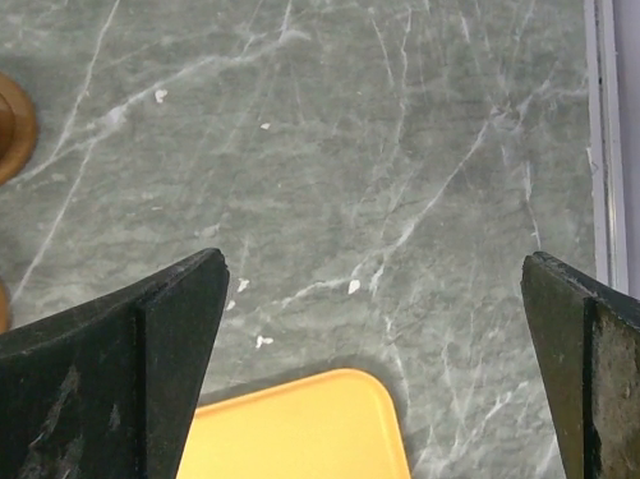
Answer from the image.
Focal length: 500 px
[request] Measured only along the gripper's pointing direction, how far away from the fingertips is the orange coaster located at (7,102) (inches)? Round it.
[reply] 7 inches in the pointing direction.
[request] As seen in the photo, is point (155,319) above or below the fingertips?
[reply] Point (155,319) appears below the fingertips in the photo.
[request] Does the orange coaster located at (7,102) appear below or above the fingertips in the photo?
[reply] In the photo, the orange coaster located at (7,102) is above the fingertips.
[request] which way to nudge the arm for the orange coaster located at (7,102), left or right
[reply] Looks like left.
